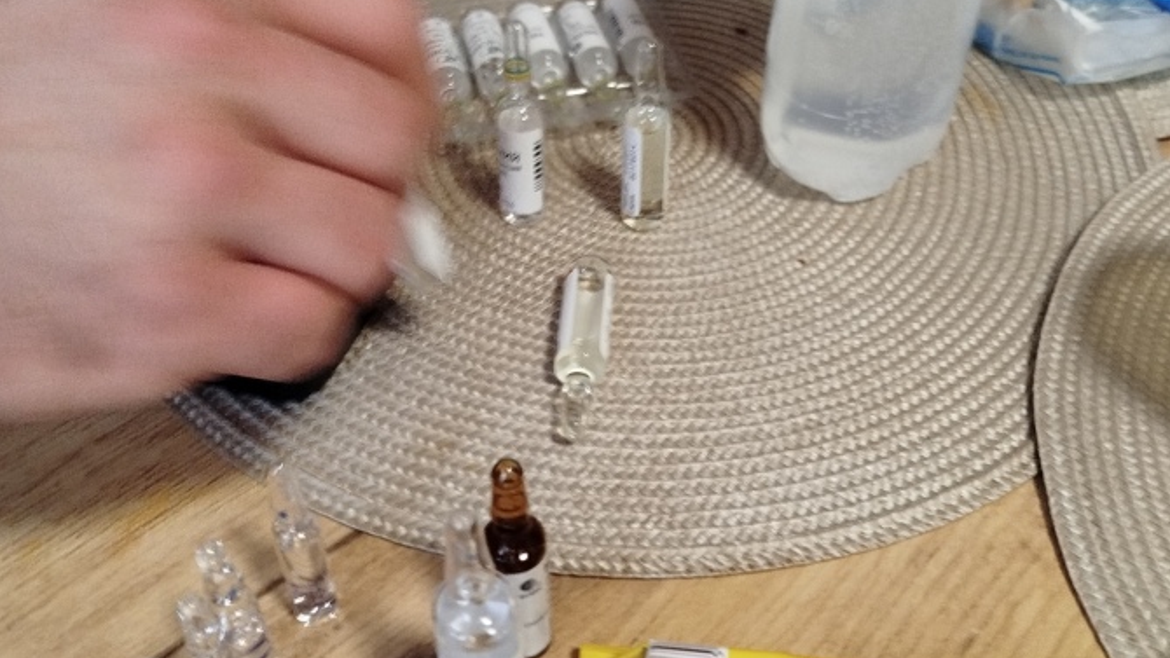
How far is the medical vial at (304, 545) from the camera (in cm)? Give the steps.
Opposite edges: (278, 465), (320, 624)
True size ≈ 4.0 cm
Apparent size = √((320 - 278)² + (624 - 465)²) = 164 px
Focal length ≈ 1240 px
Distance = focal length · true size / apparent size = 1240 · 4.0 / 164 = 30.2 cm
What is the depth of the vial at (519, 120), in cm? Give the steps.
Opposite edges: (519, 23), (519, 223)
True size ≈ 6.6 cm
Apparent size = 223 - 23 = 200 px
Distance = focal length · true size / apparent size = 1240 · 6.6 / 200 = 40.9 cm
